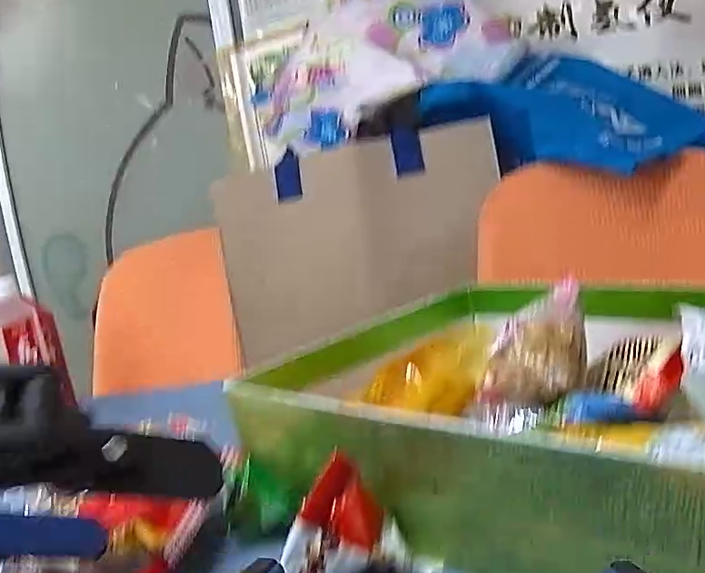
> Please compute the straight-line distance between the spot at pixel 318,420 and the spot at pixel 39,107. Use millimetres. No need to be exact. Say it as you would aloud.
One thousand four hundred thirty millimetres
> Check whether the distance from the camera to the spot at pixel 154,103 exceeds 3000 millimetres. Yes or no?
No
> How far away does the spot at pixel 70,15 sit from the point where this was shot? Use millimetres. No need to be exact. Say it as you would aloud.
One thousand three hundred thirty-seven millimetres
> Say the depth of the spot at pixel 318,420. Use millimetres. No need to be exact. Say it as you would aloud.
Two hundred eighty-two millimetres
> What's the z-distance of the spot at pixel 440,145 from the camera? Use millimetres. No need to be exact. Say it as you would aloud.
Eight hundred eighty-seven millimetres
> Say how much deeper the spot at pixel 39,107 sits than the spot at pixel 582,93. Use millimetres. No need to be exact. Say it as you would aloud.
Five hundred fifty-three millimetres
